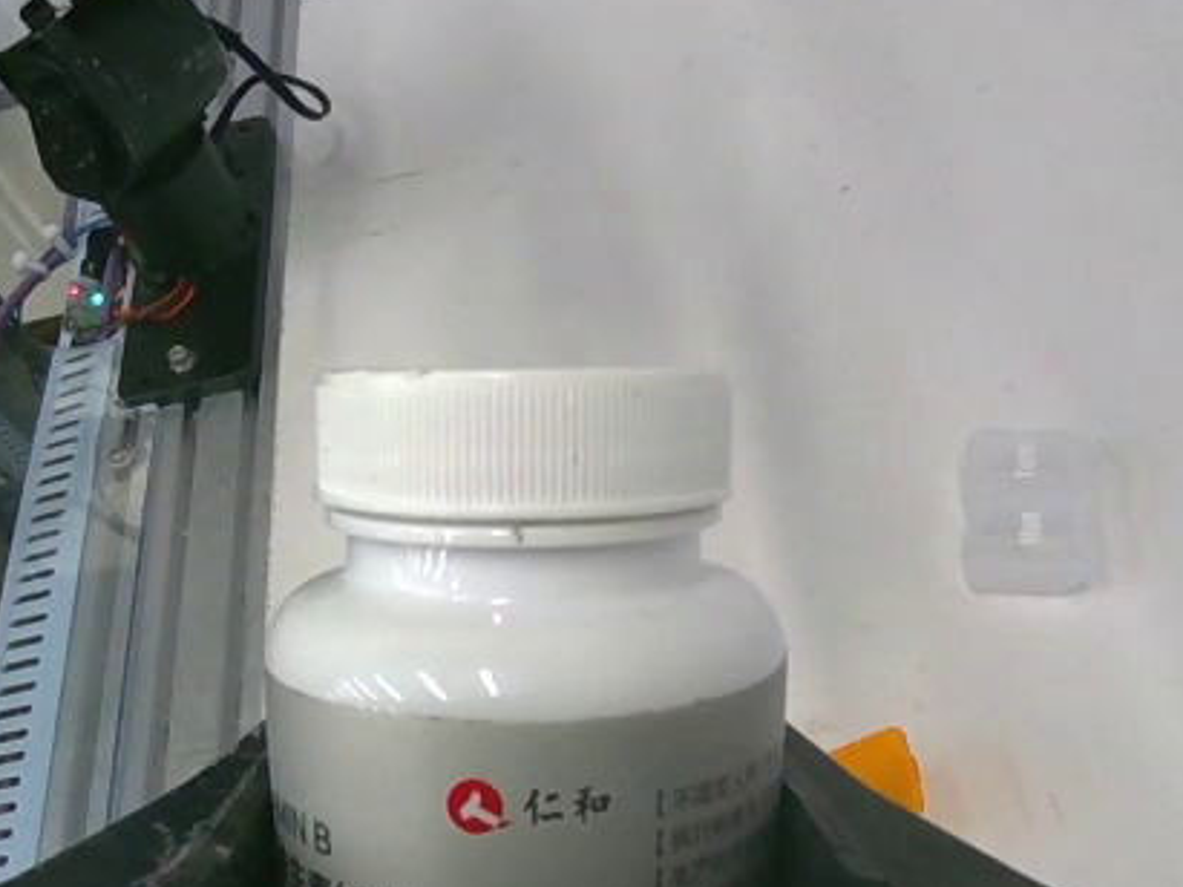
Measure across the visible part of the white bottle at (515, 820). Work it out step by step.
Physical size ≈ 4.6 cm
Opposite edges: (274, 820), (775, 820)
Size in the image = 775 - 274 = 501 px
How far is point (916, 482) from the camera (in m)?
0.422
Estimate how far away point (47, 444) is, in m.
0.538
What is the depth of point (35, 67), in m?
0.447
